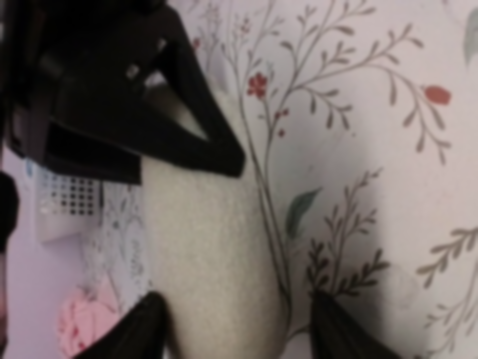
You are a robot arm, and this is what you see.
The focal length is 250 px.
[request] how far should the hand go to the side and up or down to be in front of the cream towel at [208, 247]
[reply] 1.1 centimetres left, 2.4 centimetres up
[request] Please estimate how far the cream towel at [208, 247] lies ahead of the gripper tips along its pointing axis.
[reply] ~0.8 centimetres
